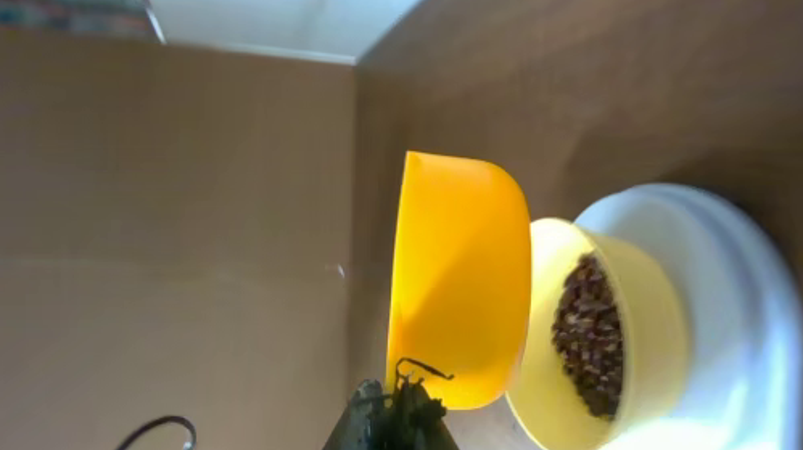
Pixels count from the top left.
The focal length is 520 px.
Question: For someone standing behind the camera and looking the same way, is the bowl located at (x=565, y=428) to their right or left?
Answer: Right

Question: If I push the bowl located at (x=565, y=428) from its right side, will it move away from the centre or toward the centre of the photo?
Answer: Toward the centre

